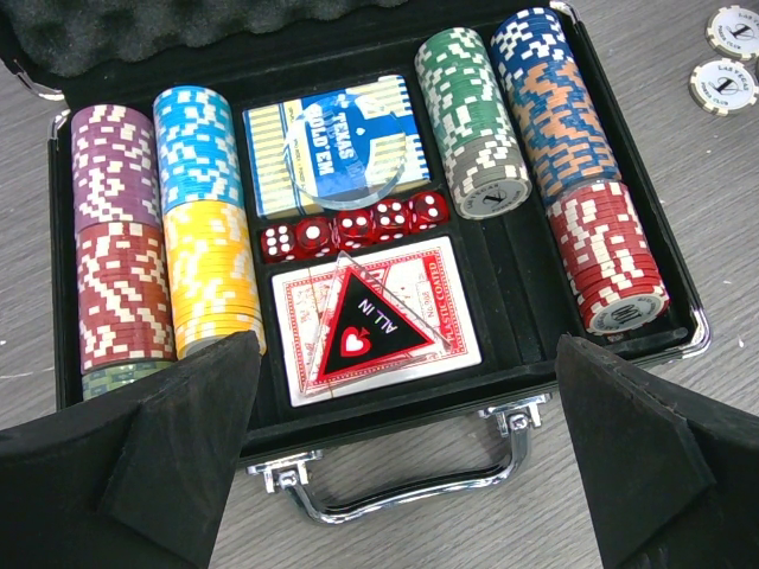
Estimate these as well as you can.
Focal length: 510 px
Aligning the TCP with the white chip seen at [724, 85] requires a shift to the right.
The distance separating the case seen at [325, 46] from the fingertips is 0.200 m.
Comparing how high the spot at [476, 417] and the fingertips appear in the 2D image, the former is lower.
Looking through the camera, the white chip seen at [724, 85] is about 0.305 m away.
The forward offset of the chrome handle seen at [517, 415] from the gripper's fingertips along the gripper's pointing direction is 0.019 m.
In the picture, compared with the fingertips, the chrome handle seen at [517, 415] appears lower.
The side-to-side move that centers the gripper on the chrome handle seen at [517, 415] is 0.048 m right.
